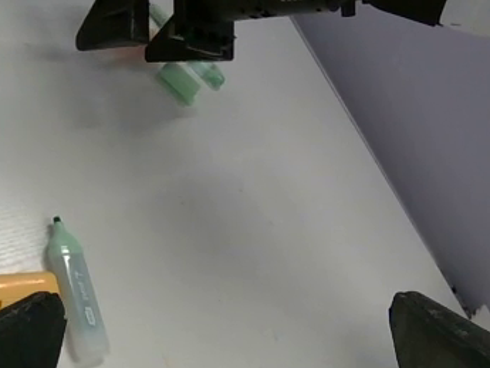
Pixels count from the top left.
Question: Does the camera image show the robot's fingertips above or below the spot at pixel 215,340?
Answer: above

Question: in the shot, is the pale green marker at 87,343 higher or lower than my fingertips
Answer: lower

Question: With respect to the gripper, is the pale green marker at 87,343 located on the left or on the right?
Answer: left

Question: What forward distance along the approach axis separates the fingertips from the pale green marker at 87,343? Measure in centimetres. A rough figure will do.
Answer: 9 centimeters

